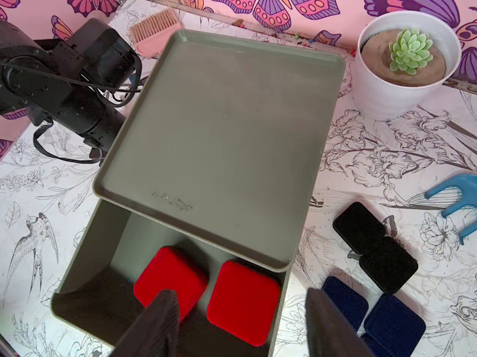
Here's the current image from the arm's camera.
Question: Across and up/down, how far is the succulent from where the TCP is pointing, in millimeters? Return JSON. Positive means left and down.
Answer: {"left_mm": -227, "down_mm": -56}

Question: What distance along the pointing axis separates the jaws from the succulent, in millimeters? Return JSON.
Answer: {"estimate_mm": 307}

